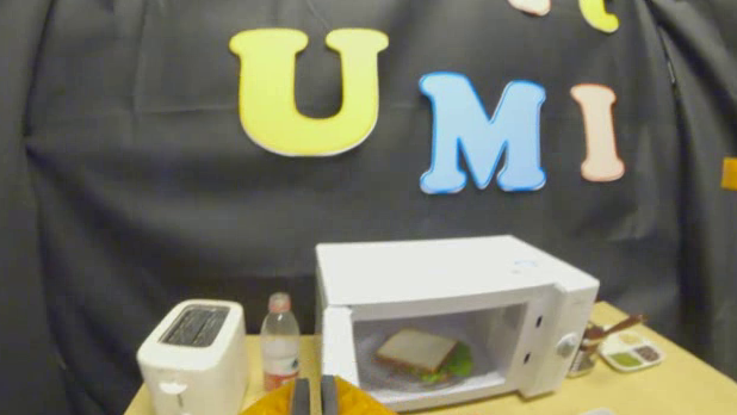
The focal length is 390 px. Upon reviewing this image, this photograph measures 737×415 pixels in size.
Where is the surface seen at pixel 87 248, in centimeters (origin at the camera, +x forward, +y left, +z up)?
(67.6, 61.8, -10.6)

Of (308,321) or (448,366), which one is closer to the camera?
(448,366)

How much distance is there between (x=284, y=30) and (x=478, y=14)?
1.690ft

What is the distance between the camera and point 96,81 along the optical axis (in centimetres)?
63.8

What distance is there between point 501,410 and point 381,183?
592mm

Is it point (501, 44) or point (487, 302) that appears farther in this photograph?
point (501, 44)

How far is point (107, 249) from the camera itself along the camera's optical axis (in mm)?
693

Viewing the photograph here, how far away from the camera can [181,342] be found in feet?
1.52

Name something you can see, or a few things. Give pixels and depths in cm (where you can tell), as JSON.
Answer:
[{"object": "sandwich", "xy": [419, 352], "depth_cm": 65.0}, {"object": "bottle", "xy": [279, 341], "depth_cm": 55.3}, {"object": "microwave oven", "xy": [457, 314]}, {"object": "door", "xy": [338, 344]}, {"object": "toaster", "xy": [194, 364], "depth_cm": 42.3}]

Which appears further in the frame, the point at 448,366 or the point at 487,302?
the point at 448,366

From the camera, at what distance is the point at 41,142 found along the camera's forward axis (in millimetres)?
600

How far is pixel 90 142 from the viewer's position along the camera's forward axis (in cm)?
64.9

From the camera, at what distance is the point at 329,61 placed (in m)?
0.80

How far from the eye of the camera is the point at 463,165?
0.91 m

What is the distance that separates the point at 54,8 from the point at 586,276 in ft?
4.21

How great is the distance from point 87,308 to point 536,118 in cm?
125.9

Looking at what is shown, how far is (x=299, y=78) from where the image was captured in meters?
0.78

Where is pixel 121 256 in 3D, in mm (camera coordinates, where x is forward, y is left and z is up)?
(705, 540, -126)
